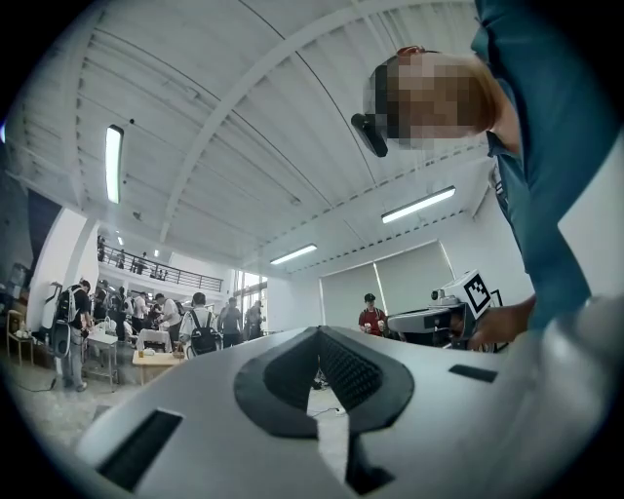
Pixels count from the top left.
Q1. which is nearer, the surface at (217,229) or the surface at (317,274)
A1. surface at (217,229)

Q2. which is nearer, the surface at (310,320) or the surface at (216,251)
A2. surface at (216,251)

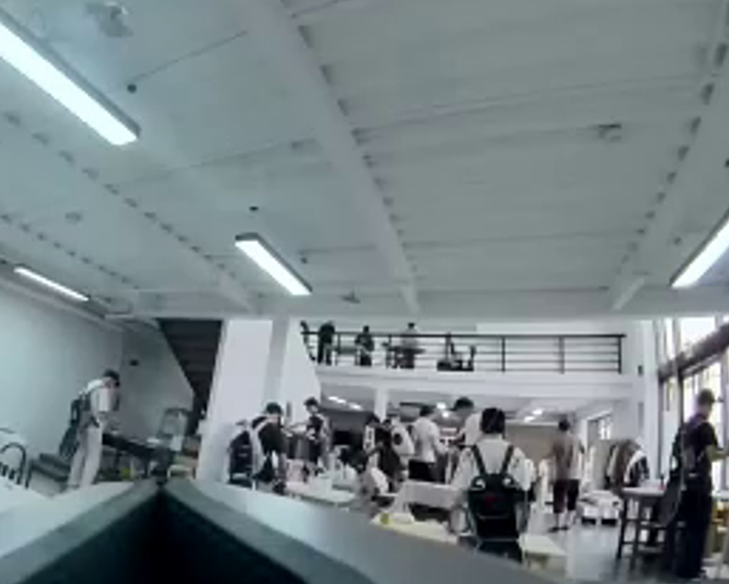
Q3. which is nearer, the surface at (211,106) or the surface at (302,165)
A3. surface at (211,106)

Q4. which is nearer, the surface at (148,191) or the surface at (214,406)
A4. surface at (148,191)

